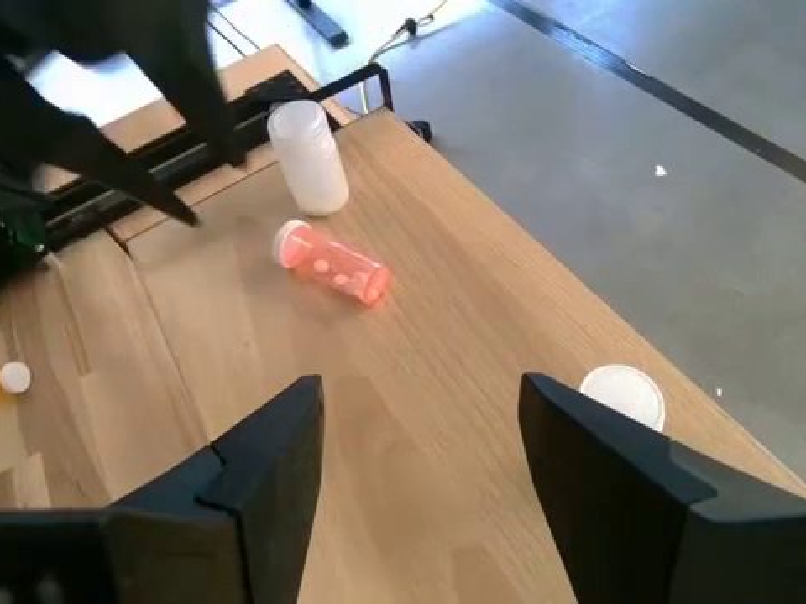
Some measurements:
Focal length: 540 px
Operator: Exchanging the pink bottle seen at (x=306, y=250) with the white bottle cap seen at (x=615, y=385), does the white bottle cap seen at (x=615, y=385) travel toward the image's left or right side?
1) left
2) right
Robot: 1) left
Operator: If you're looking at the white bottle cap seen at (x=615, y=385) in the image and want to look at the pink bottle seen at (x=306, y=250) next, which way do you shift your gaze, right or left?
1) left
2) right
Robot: 1) left
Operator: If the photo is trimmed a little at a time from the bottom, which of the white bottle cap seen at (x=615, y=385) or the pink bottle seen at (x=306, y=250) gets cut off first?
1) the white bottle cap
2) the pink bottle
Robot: 1) the white bottle cap
